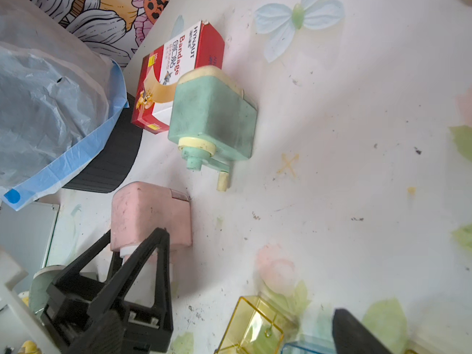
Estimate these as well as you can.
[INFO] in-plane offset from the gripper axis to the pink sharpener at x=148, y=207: 81 millimetres left; 46 millimetres down
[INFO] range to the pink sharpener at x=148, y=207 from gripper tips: 176 millimetres
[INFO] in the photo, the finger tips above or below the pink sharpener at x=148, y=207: below
